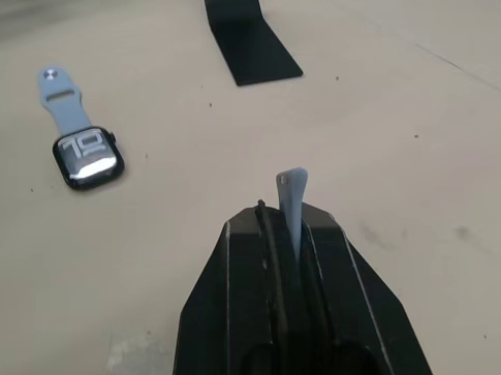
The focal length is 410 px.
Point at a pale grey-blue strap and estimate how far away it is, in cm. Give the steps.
Location: (59, 93)
Endpoints: (44, 105), (81, 93)
Size in pixels = sqrt((81 - 44)**2 + (105 - 93)**2) = 39 px
True size ~ 2.8 cm
Distance = focal length * true size / size in pixels = 410 * 2.8 / 39 = 29.4 cm
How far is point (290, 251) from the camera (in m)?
0.070
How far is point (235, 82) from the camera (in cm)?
31.6
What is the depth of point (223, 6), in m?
0.373
